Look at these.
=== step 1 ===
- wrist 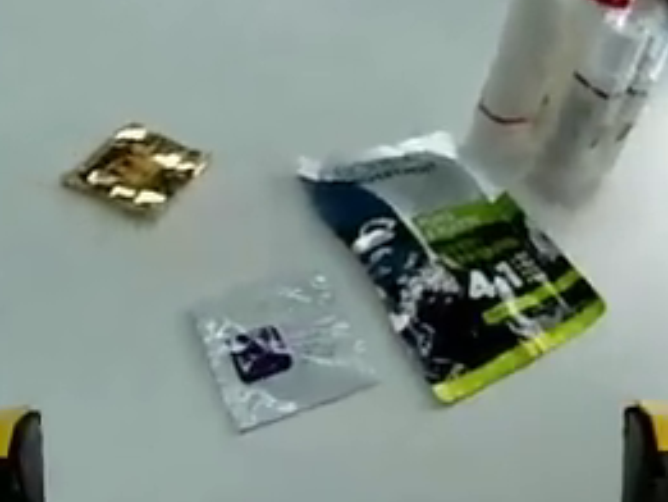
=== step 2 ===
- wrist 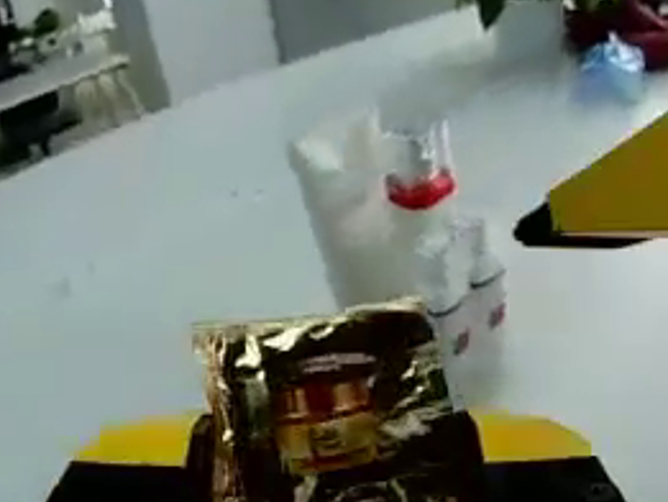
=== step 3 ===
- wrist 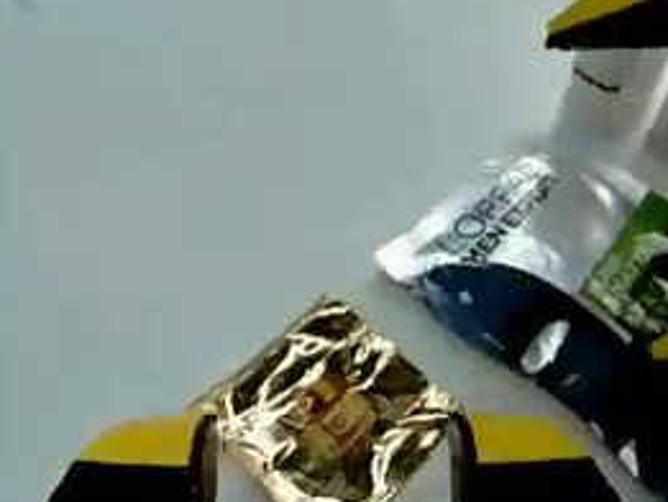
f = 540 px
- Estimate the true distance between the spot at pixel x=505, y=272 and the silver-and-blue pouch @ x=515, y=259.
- Around 8 mm.
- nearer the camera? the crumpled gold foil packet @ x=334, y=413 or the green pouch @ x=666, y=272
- The crumpled gold foil packet is in front.
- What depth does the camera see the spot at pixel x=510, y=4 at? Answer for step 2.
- Depth: 896 mm.
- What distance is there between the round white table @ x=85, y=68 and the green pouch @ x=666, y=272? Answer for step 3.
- Looks like 313 mm.
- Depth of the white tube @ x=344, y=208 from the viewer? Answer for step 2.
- It's roughly 293 mm from the lens.
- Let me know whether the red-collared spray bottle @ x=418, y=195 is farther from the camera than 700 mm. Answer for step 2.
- Nope.
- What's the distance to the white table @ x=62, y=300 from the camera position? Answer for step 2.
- Looks like 537 mm.
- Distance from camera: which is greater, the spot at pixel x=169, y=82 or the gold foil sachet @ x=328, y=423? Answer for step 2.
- Looks like the spot at pixel x=169, y=82.
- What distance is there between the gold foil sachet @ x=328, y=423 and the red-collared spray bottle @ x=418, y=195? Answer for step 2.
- 217 mm or so.
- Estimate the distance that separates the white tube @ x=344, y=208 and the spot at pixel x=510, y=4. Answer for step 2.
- That's roughly 809 mm.
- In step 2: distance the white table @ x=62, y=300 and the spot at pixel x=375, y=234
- The distance is about 396 mm.
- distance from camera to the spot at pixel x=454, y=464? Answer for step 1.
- Maybe 207 mm.
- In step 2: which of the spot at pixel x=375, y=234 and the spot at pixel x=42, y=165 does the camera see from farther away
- The spot at pixel x=42, y=165.
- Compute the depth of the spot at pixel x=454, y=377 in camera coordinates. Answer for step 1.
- Around 234 mm.
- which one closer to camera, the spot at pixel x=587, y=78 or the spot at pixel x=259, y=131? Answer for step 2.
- The spot at pixel x=587, y=78 is nearer.
